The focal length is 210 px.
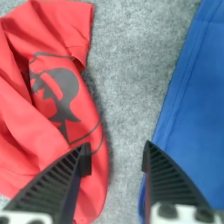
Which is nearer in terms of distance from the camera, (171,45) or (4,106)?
(4,106)

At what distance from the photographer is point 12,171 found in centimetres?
20.0

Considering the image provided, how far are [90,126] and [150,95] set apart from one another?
7.5cm

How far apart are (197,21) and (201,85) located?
6.5 centimetres

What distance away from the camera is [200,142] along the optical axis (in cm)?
23.4

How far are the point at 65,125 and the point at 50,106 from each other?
26 mm

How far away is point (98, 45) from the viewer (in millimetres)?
234

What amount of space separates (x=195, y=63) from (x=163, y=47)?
3.7 cm

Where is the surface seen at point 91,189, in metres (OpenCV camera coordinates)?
(-0.021, 0.078, 0.213)

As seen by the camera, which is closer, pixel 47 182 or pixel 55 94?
pixel 47 182

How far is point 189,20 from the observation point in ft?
0.753

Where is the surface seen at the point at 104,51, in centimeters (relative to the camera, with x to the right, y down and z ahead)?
(-0.8, -6.8, 23.5)

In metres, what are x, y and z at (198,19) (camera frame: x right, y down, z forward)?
(0.087, -0.093, 0.217)

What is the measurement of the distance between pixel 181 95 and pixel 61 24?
147mm

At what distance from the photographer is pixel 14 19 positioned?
216mm

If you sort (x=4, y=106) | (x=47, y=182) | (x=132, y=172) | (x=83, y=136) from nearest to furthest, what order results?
(x=47, y=182)
(x=4, y=106)
(x=83, y=136)
(x=132, y=172)

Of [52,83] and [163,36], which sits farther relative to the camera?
[163,36]

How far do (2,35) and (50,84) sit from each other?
6.3 cm

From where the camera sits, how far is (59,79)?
8.23 inches

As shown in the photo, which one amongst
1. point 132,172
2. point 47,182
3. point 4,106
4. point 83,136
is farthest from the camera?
point 132,172

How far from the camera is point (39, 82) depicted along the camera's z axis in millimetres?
206

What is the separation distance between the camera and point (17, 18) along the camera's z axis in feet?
0.706

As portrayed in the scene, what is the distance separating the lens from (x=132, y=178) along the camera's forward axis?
0.799ft
